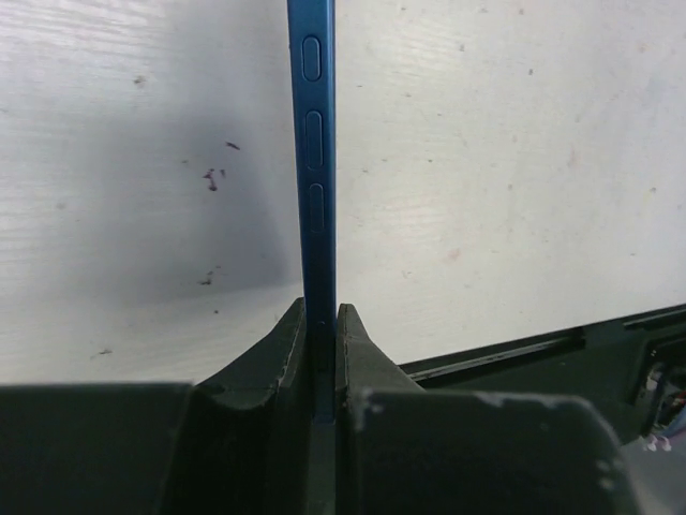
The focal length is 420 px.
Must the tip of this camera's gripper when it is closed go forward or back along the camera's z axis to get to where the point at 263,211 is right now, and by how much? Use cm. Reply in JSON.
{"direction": "forward", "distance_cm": 3.6}

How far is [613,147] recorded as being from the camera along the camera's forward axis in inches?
10.76

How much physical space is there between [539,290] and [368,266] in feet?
0.467

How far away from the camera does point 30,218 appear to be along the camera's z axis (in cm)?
14.8

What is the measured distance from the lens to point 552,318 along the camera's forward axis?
1.004 feet

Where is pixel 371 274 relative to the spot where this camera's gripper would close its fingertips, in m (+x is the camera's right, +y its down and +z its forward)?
(0.021, -0.011, 0.072)

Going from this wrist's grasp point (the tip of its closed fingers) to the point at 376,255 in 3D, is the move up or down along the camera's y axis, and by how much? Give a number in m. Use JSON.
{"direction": "up", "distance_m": 0.020}

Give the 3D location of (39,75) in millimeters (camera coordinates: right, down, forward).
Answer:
(-99, -61, 136)

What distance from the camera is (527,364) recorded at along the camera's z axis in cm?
31.3

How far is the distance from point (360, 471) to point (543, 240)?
0.277 metres

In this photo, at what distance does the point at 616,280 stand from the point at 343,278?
0.244 meters

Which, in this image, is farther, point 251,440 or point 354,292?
point 354,292

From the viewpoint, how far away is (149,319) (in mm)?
179

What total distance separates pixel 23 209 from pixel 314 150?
12.1cm

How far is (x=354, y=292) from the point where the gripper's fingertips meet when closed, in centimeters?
7.2

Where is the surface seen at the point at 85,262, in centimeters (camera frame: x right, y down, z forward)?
(-9.8, 0.0, 16.1)

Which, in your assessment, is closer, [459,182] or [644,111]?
[459,182]

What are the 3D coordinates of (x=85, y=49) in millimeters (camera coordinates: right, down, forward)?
(-86, -71, 139)

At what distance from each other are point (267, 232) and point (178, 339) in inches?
2.45

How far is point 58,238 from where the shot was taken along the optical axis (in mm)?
154

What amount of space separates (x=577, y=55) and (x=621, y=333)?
0.799 ft

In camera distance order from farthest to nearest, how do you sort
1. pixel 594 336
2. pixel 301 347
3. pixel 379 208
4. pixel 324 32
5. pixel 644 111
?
1. pixel 594 336
2. pixel 644 111
3. pixel 379 208
4. pixel 301 347
5. pixel 324 32

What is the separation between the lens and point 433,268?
23.9 cm

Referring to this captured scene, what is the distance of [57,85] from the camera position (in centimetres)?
13.9

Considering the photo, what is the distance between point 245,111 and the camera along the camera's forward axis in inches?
6.62

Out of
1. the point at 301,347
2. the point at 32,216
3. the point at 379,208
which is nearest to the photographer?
the point at 301,347

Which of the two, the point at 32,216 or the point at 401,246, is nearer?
the point at 32,216
